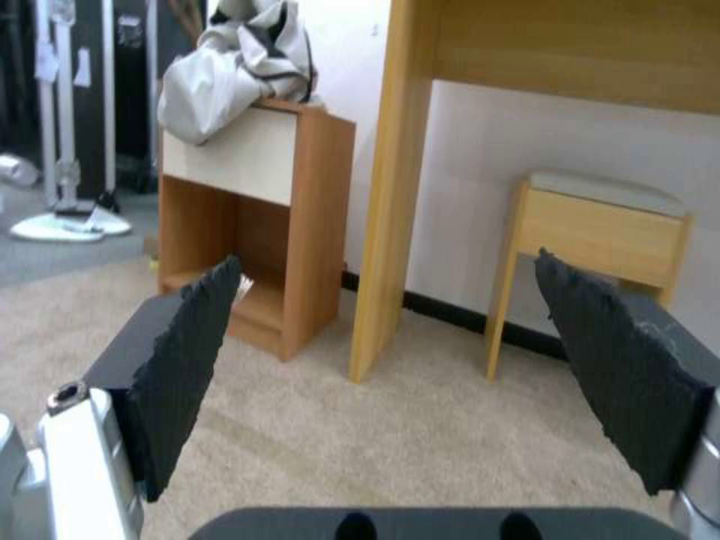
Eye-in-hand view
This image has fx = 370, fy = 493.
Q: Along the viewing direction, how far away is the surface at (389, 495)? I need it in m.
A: About 0.569 m
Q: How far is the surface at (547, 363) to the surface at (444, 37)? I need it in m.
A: About 0.741 m
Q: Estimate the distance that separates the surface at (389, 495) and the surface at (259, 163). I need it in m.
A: About 0.555 m
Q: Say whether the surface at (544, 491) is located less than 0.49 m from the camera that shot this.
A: Nope
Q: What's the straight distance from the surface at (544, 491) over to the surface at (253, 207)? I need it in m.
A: About 0.958 m
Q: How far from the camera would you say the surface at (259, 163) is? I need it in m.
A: About 0.787 m
